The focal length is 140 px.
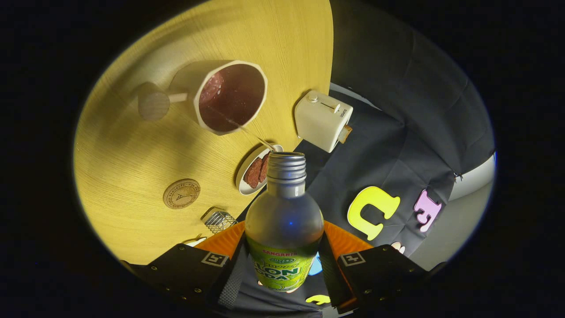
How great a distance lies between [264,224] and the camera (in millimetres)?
91

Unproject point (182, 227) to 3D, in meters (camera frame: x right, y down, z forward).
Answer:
(-0.286, 0.199, 0.286)

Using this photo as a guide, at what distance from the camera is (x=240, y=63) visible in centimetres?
8.4

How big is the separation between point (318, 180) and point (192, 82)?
2.396 feet

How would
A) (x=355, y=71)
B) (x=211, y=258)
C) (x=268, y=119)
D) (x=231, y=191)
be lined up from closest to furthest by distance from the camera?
(x=211, y=258)
(x=268, y=119)
(x=231, y=191)
(x=355, y=71)

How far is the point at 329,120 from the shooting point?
0.39m

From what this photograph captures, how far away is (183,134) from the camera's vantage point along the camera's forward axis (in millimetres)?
182

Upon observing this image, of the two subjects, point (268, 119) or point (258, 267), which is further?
point (268, 119)

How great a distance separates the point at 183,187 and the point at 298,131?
0.44 metres

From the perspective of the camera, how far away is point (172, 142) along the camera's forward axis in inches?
6.71

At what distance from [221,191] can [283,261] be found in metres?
0.34

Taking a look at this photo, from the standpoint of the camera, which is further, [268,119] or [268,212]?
[268,119]

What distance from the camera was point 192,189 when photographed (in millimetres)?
266

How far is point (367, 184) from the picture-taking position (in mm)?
721

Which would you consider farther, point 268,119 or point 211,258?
point 268,119

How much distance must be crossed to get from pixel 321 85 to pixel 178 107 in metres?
0.52

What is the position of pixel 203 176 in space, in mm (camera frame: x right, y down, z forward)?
(-181, 29, 279)

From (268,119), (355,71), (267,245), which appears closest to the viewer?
(267,245)

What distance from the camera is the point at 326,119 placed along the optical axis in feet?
1.26

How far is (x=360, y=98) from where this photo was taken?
0.81 metres

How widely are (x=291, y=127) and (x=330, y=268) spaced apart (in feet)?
1.66

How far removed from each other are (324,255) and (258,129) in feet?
1.11

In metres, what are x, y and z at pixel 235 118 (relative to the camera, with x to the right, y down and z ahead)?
(-0.056, -0.059, 0.145)
